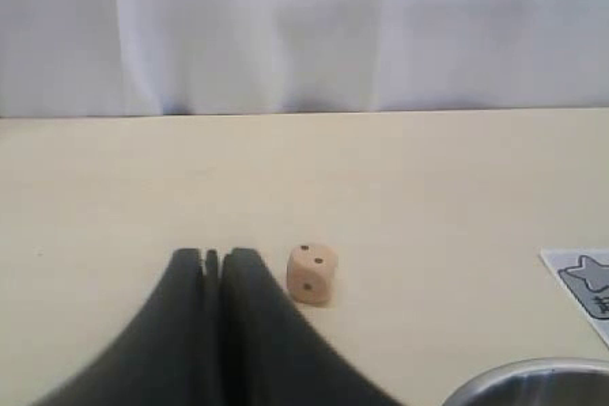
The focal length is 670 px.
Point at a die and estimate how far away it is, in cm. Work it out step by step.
Pixel: (311, 269)
Edge pixels: (305, 301), (316, 244)
Apparent size = √((316 - 305)² + (301 - 244)²) = 58 px
Real size ≈ 3.7 cm
Depth = focal length × real size / apparent size = 670 × 3.7 / 58 = 42.7 cm
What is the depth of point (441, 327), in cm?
41.6
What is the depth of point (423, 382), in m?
0.378
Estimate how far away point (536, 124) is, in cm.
66.4
